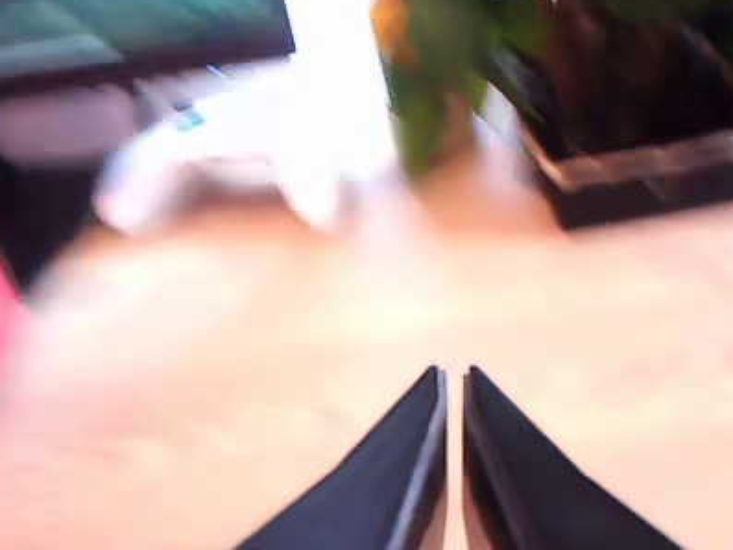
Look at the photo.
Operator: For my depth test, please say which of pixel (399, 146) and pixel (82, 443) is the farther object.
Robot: pixel (399, 146)
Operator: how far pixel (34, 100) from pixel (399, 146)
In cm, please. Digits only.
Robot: 20.7
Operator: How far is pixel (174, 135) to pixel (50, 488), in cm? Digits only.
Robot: 24.6
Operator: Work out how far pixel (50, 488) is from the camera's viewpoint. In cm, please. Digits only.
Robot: 38.0
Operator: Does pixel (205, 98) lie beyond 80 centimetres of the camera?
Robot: No.
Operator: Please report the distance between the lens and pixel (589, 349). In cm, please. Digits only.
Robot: 37.2
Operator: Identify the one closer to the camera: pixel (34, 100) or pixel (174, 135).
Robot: pixel (34, 100)
